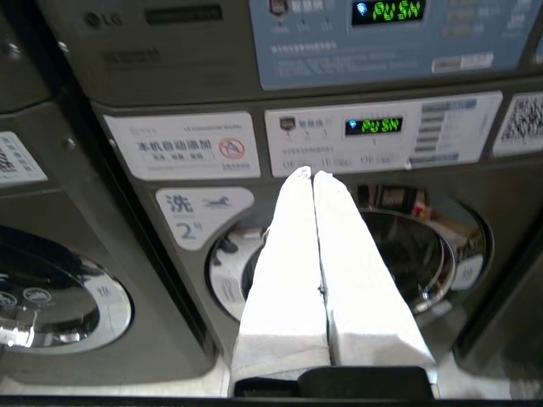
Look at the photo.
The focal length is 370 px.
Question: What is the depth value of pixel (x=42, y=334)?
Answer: 92.7 centimeters

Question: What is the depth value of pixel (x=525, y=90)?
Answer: 42.7 centimeters

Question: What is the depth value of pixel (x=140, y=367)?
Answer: 108.5 centimeters

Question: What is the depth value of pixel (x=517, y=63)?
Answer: 40.0 centimeters

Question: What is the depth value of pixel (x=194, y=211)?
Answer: 58.2 centimeters

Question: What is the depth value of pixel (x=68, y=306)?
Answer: 84.4 centimeters

